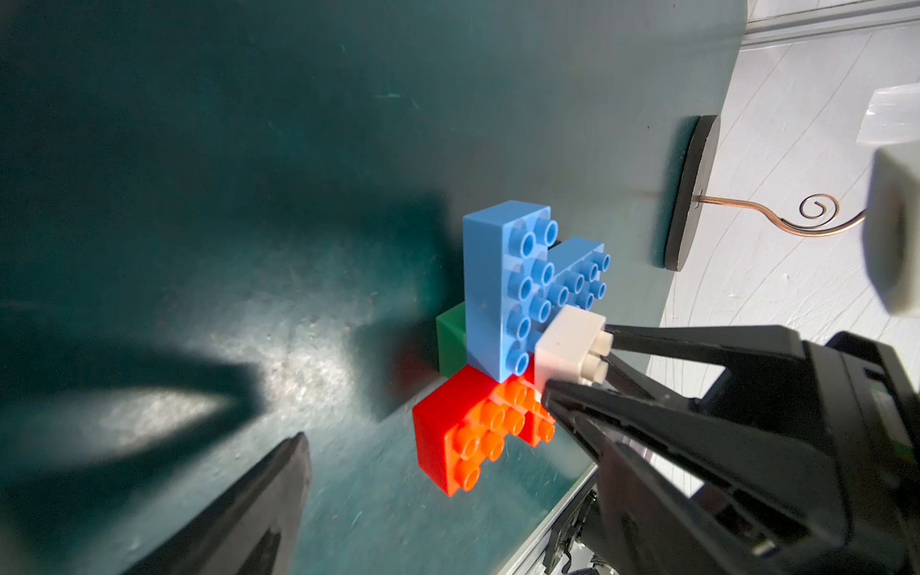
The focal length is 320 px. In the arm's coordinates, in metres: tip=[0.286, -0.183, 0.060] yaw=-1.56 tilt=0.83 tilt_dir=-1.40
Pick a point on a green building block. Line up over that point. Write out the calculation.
Green building block: at (452, 320)
Where the gripper would land: (364, 385)
Gap right in the image ≈ 0.042 m
Gap up in the image ≈ 0.015 m
Image right, in the arm's axes = (cos(yaw), sin(yaw)) = (cos(-1.56), sin(-1.56)) = (0.011, -1.000)
Image up, in the arm's axes = (-sin(yaw), cos(yaw)) = (1.000, 0.011)
Move = gap right * image right + gap up * image up = 0.042 * (0.011, -1.000) + 0.015 * (1.000, 0.011) = (0.015, -0.042) m
Goal = tip + move = (0.286, -0.183) + (0.015, -0.042) = (0.301, -0.225) m
Distance to move = sqrt(0.015^2 + (-0.042)^2) = 0.045 m
Already lined up (within 0.02 m)? 0.045 >= 0.02, so no
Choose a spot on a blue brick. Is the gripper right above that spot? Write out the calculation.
Blue brick: at (509, 234)
Where the gripper would land: (364, 385)
Gap right in the image ≈ 0.039 m
Gap up in the image ≈ 0.057 m
Image right, in the arm's axes = (cos(yaw), sin(yaw)) = (cos(-1.56), sin(-1.56)) = (0.011, -1.000)
Image up, in the arm's axes = (-sin(yaw), cos(yaw)) = (1.000, 0.011)
Move = gap right * image right + gap up * image up = 0.039 * (0.011, -1.000) + 0.057 * (1.000, 0.011) = (0.057, -0.038) m
Goal = tip + move = (0.286, -0.183) + (0.057, -0.038) = (0.343, -0.221) m
Distance to move = sqrt(0.057^2 + (-0.038)^2) = 0.069 m
Lined up (within 0.02 m)? 0.069 >= 0.02, so no
